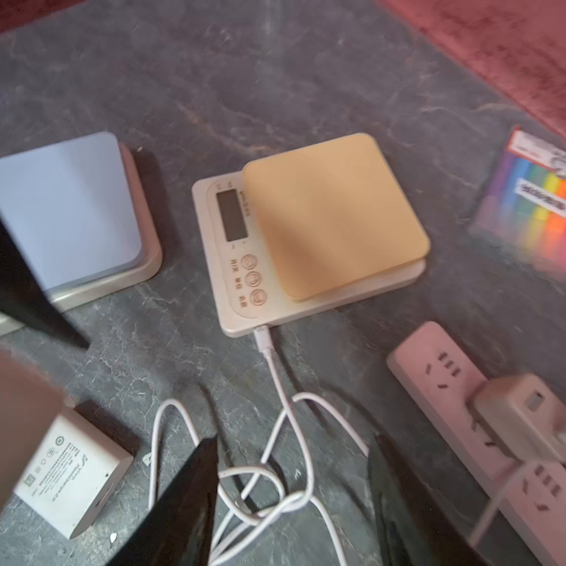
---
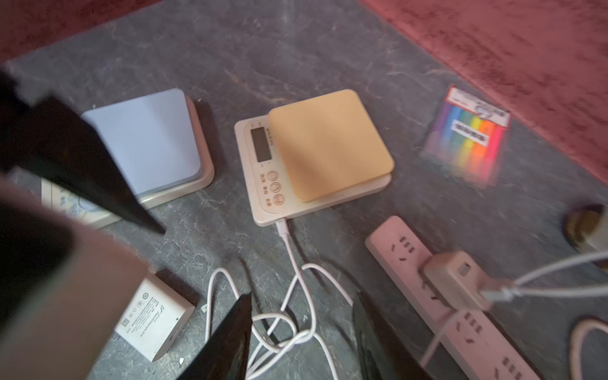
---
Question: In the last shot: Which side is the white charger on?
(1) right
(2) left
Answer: (2)

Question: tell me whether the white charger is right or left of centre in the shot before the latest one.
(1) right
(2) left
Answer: (2)

